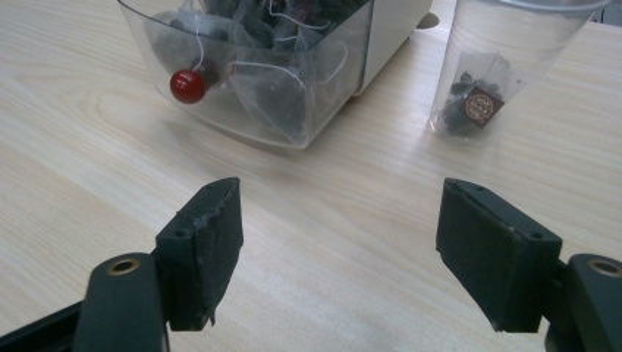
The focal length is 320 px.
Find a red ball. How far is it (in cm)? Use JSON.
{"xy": [188, 88], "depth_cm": 15.8}
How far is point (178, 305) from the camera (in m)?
0.07
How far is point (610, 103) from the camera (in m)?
0.25
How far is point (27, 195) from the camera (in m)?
0.19
